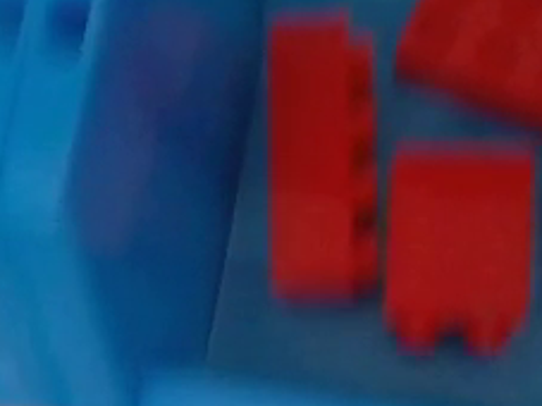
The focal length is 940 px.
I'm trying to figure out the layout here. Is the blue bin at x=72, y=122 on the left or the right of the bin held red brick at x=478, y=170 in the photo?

left

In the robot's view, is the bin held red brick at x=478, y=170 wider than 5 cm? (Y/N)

N

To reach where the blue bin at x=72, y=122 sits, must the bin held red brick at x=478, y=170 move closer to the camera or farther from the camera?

closer

